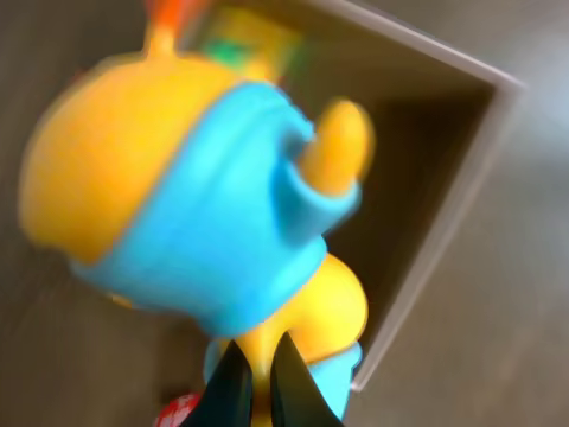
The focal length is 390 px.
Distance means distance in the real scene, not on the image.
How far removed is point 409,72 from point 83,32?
0.273 metres

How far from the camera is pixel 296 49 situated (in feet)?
0.858

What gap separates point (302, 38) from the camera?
0.254 meters

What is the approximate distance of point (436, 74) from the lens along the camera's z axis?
0.226 meters

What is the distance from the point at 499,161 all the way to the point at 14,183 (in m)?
0.402

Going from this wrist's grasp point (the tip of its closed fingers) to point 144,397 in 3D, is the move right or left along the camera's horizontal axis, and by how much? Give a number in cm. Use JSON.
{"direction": "left", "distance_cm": 11.1}

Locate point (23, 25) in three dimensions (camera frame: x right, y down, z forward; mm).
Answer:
(-230, -166, 325)

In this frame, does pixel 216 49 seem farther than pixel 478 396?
No

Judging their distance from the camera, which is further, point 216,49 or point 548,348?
point 548,348

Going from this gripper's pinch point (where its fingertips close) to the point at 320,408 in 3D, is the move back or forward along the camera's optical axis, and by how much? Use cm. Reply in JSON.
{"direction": "back", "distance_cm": 3.6}

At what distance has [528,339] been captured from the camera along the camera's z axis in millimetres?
301

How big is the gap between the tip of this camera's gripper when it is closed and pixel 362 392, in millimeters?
245

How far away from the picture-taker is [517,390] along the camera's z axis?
11.84 inches

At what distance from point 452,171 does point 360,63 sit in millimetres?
92

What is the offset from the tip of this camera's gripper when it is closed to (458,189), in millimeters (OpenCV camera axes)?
(97, -47, 113)

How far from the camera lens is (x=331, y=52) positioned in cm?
25.8

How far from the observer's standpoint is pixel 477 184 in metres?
0.305

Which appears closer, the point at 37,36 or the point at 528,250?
the point at 528,250

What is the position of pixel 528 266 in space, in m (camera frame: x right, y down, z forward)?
(0.187, 0.041, 0.303)

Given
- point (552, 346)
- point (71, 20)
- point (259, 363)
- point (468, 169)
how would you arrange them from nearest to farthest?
point (259, 363) < point (468, 169) < point (552, 346) < point (71, 20)

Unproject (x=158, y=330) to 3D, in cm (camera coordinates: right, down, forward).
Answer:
(-10.5, 9.6, 31.2)

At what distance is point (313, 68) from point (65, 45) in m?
0.215

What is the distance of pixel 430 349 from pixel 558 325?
0.097 m

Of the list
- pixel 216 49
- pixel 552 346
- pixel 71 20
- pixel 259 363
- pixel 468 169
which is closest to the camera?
pixel 259 363

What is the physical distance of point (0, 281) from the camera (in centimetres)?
31.9

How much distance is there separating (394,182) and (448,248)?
0.067 m

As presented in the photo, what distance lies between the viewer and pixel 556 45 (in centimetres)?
30.7
